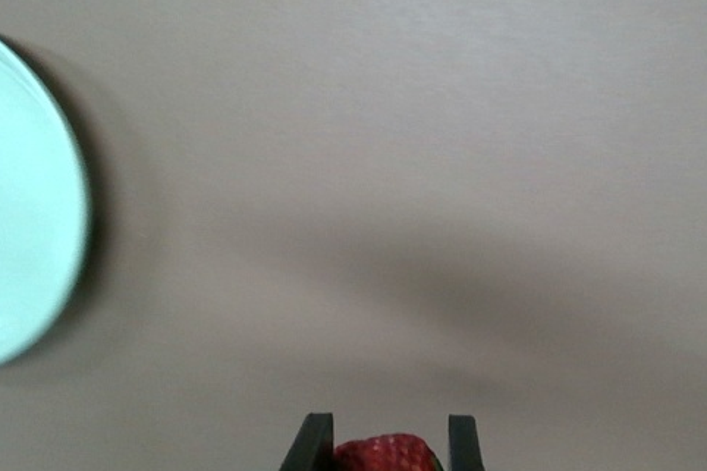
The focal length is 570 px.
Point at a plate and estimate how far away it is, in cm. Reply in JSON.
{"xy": [19, 195], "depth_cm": 30.3}
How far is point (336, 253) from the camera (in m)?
0.301
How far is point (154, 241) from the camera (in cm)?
30.8
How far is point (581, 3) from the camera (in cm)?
26.8
